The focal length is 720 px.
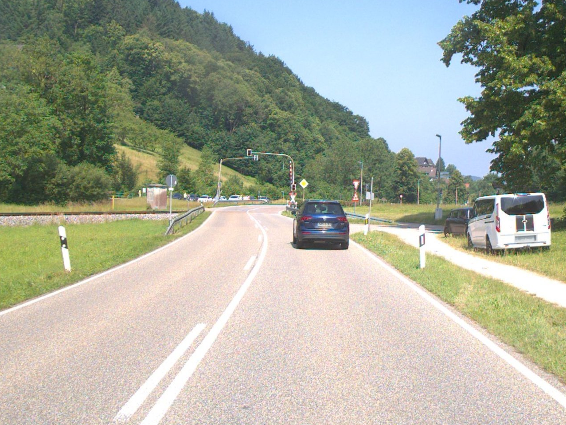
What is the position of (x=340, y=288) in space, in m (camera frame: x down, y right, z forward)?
(1.38, 1.10, 13.66)

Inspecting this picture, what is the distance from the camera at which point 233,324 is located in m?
9.39

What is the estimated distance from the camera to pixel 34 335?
8877 millimetres

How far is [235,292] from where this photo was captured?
12947mm

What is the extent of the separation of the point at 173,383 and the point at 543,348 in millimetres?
3992

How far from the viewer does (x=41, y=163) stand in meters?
80.9

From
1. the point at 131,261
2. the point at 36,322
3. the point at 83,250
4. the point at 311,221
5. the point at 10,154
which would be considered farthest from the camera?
the point at 10,154

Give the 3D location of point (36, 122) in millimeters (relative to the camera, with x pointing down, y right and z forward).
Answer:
(-9002, -25756, 76998)

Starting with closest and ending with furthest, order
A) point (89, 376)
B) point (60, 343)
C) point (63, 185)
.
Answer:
point (89, 376)
point (60, 343)
point (63, 185)

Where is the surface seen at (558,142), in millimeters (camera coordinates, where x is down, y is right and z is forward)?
(-3400, 14065, 35622)

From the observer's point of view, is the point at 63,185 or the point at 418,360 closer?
the point at 418,360

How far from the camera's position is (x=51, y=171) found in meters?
79.6

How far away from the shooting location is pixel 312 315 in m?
10.2

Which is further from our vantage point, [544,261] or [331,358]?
[544,261]

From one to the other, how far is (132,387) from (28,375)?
46.6 inches

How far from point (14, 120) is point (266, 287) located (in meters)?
65.6

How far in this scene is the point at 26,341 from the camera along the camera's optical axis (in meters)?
8.41

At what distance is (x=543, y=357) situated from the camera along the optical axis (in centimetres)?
722

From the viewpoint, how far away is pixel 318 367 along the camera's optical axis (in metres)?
6.94

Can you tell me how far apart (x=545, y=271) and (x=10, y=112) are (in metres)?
66.6

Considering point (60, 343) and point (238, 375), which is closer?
point (238, 375)

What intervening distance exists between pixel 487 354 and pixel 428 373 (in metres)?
1.13

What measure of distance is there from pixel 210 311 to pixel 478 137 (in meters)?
33.8
